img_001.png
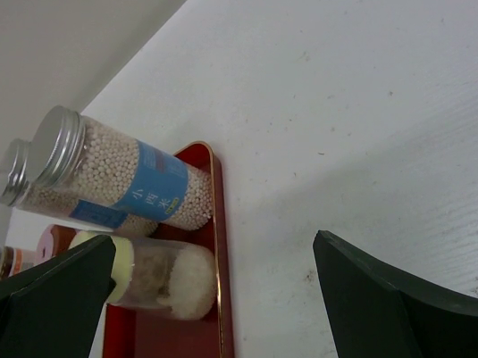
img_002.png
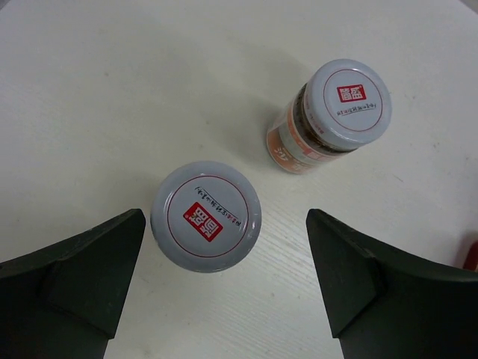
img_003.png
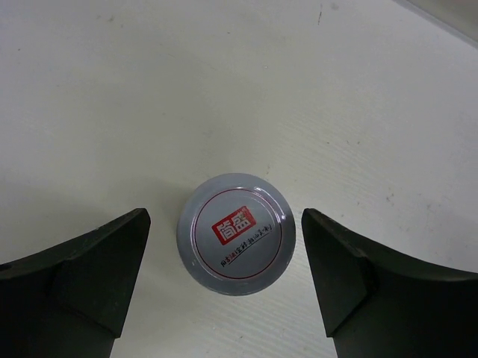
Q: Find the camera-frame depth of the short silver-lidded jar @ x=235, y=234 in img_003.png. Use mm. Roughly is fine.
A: 145
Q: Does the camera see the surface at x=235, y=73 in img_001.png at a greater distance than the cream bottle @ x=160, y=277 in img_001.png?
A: Yes.
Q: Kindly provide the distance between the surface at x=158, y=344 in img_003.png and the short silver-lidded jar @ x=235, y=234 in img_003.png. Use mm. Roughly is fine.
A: 132
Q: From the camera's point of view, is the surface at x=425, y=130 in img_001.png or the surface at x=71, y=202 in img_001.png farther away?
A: surface at x=71, y=202 in img_001.png
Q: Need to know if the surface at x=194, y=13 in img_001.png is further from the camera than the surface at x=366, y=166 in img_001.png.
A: Yes.
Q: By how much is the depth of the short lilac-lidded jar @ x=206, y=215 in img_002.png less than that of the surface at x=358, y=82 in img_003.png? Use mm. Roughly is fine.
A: 130
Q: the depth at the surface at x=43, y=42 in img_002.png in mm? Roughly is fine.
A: 250
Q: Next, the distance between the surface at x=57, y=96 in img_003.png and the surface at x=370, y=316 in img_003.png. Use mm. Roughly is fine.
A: 260
